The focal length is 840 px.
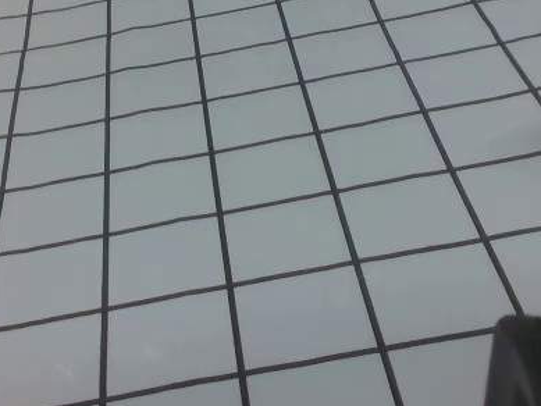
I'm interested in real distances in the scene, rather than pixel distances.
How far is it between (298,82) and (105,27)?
130 mm

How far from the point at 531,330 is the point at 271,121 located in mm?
290

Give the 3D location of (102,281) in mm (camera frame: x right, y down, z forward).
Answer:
(-66, 31, 330)

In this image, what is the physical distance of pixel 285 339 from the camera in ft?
0.984

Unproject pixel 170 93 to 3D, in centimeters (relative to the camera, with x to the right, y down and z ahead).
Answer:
(-5.0, -5.4, 41.7)

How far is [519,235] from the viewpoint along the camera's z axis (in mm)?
322

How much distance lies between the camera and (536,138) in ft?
1.178

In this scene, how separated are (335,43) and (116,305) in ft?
0.614

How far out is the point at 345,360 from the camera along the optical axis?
0.955ft

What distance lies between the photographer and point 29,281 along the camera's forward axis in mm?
334

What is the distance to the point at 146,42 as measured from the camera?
1.490ft

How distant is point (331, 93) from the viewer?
1.314 ft

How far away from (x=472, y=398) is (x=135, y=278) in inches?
5.18

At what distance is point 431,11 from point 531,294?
19.0cm

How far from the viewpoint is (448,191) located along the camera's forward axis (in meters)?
0.343

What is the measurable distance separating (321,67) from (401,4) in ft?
0.220

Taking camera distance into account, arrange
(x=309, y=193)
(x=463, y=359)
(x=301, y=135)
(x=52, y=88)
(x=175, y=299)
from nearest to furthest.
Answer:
(x=463, y=359) → (x=175, y=299) → (x=309, y=193) → (x=301, y=135) → (x=52, y=88)

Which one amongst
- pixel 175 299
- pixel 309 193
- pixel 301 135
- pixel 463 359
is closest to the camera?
pixel 463 359

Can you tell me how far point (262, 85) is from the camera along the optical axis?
1.353 feet

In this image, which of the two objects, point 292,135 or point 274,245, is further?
point 292,135

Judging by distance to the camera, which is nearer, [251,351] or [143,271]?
[251,351]

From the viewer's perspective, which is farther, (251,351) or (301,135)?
(301,135)

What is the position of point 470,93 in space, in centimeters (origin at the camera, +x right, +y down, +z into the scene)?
(9.1, -5.0, 38.7)
